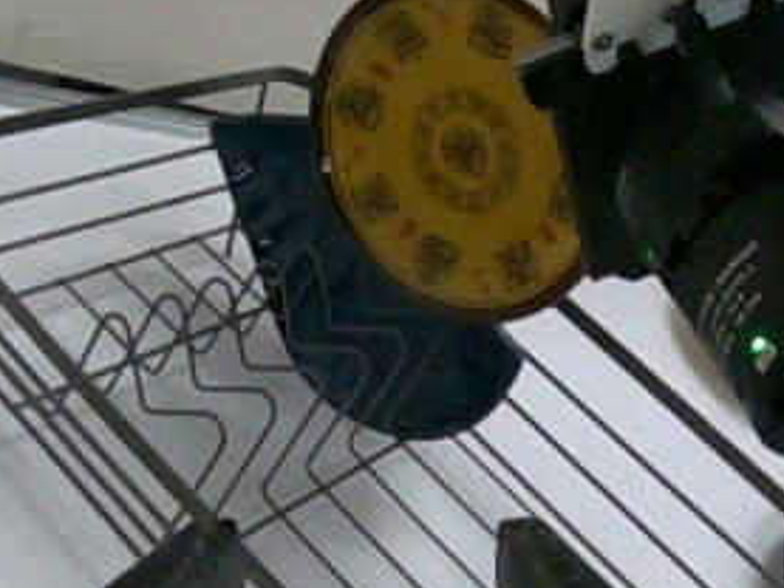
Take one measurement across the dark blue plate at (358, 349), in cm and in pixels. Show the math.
True span ≈ 20.3 cm
Edges: (216, 152), (471, 429)
Span in the image = √((471 − 216)² + (429 − 152)²) = 377 px
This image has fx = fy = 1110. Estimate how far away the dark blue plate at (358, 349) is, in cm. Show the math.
Depth = focal length × true span ÷ span in the image = 1110 × 20.3 ÷ 377 = 59.8 cm
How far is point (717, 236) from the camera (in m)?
0.279
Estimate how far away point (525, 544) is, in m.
0.131
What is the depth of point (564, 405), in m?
0.682
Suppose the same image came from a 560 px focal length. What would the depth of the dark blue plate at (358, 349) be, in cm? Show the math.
Depth = focal length × true span ÷ span in the image = 560 × 20.3 ÷ 377 = 30.2 cm
